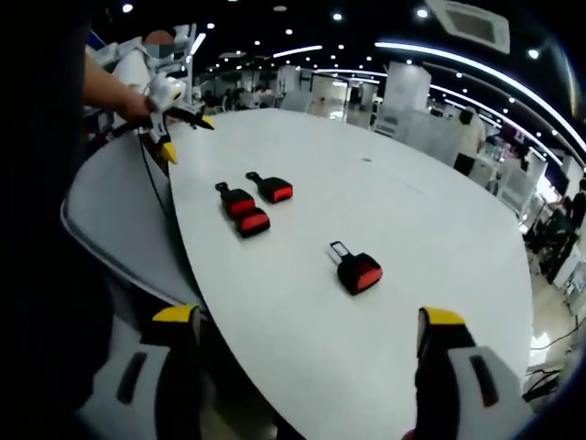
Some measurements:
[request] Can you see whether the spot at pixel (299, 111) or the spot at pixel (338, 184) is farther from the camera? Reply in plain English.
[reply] The spot at pixel (299, 111) is deeper.
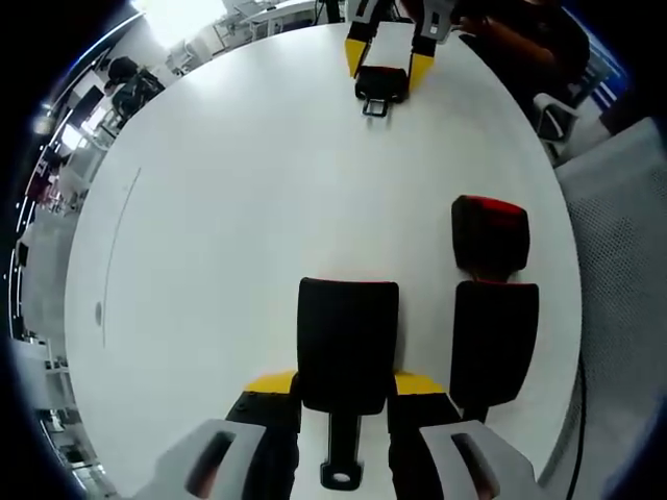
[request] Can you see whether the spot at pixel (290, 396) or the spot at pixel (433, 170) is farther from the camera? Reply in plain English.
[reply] The spot at pixel (433, 170) is deeper.
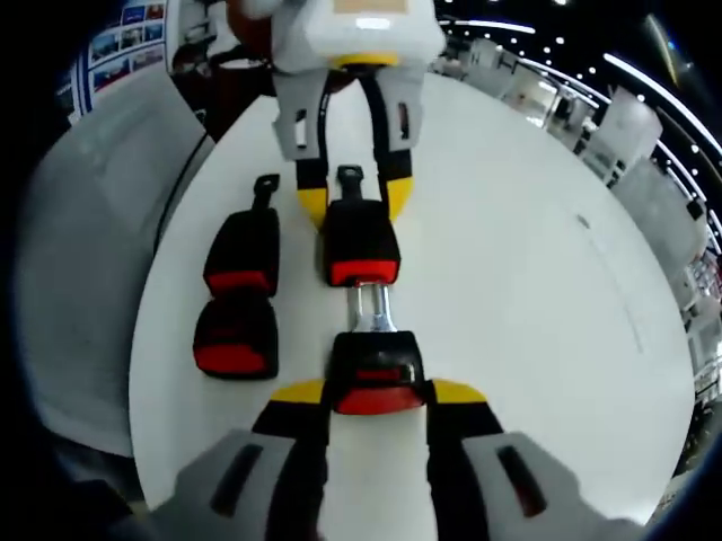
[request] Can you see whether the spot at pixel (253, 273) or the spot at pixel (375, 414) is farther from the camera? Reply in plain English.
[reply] The spot at pixel (253, 273) is deeper.
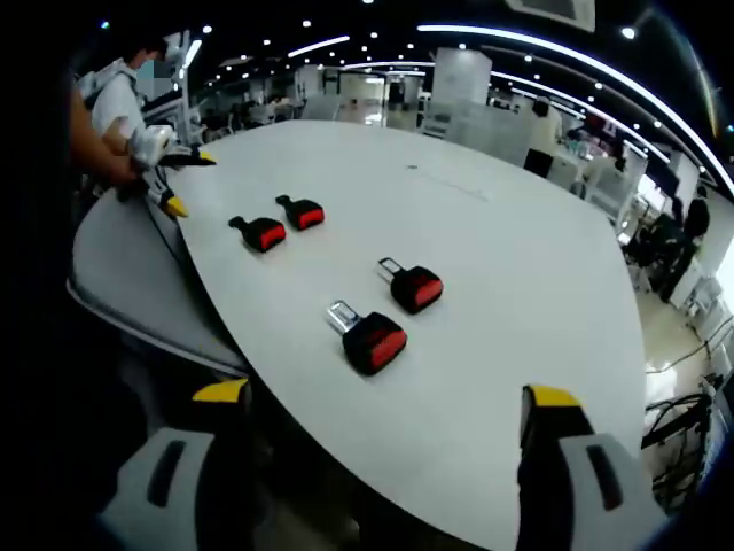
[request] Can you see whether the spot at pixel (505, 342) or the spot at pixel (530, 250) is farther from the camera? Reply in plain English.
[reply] The spot at pixel (530, 250) is deeper.
